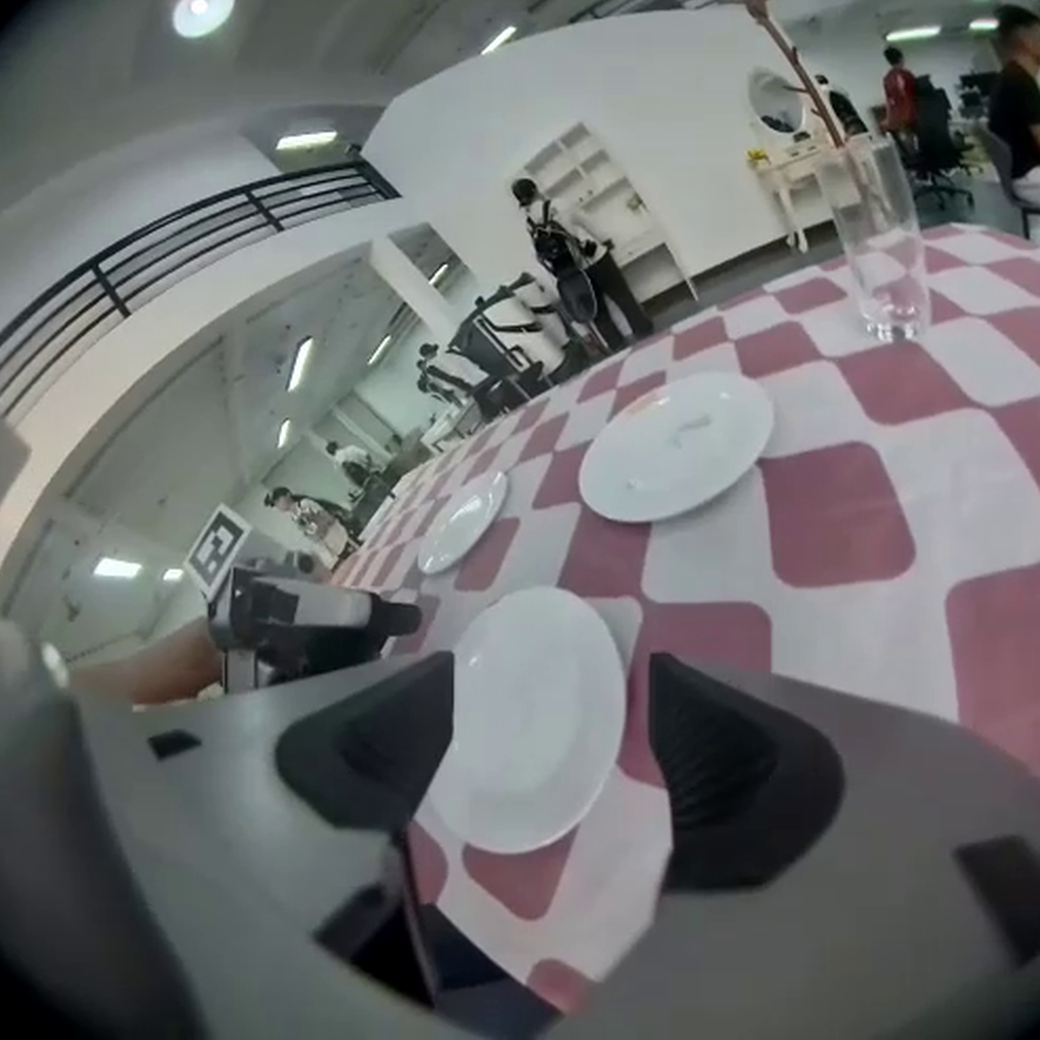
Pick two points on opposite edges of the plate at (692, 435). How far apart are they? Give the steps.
True size ≈ 15.2 cm
Edge pixels: (579, 492), (773, 404)
Apparent size = sqrt((773 - 579)^2 + (492 - 404)^2) = 213 px
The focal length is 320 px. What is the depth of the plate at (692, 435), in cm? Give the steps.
Distance = focal length * true size / apparent size = 320 * 15.2 / 213 = 22.8 cm
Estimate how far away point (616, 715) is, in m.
0.122
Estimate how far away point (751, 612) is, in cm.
12.3
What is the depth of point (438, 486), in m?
0.582
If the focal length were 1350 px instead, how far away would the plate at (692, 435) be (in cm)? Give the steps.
Distance = focal length * true size / apparent size = 1350 * 15.2 / 213 = 96.3 cm
